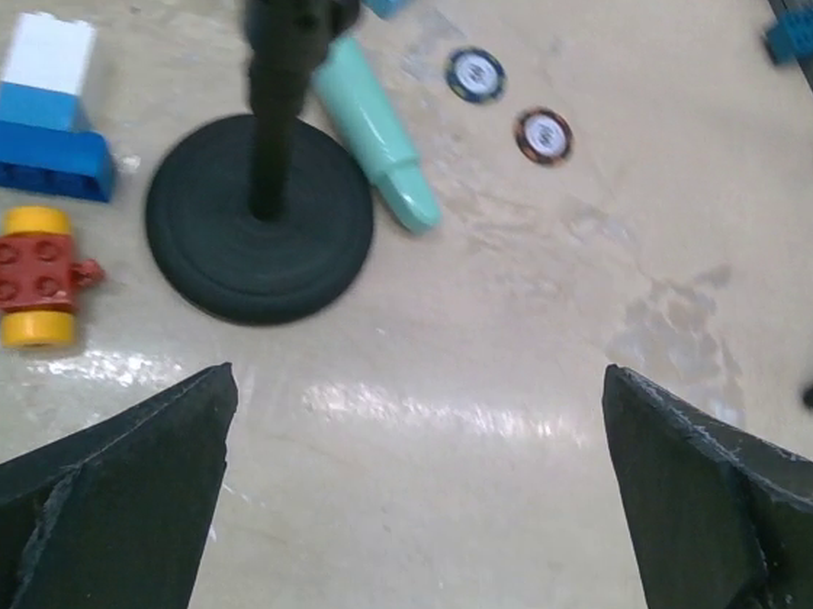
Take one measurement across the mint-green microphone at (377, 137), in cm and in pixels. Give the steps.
Real size ≈ 3.2 cm
Edges: (350, 152), (402, 125)
Size in the image = √((402 - 350)² + (152 - 125)²) = 59 px
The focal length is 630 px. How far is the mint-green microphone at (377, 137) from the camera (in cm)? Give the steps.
Distance = focal length · real size / size in the image = 630 · 3.2 / 59 = 34.2 cm
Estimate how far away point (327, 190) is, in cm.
32.7
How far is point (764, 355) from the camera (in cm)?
40.3
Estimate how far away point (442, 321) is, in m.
0.345
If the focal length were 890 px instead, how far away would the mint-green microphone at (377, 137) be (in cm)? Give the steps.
Distance = focal length · real size / size in the image = 890 · 3.2 / 59 = 48.3 cm
